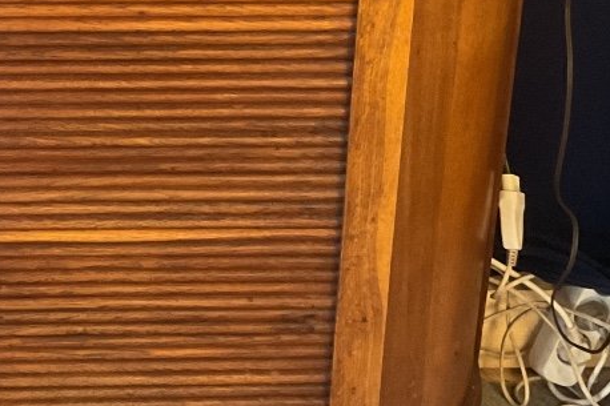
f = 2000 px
Input: What's the depth of the spot at pixel (466, 240) in this frame?
Output: 6.2 ft
Input: How much distance lies between the white power adapter seen at (573, 334) and the spot at pixel (191, 220), point to point?
Output: 1.9 ft
Input: From the camera, how far is the white extension lead seen at (582, 349)?
Output: 7.1 ft
Input: What distance is the white power adapter seen at (573, 334) from the camera at?
Output: 7.1 ft
Input: Distance from the spot at pixel (466, 240) to the white extension lead seen at (582, 349)?
Output: 1.1 ft
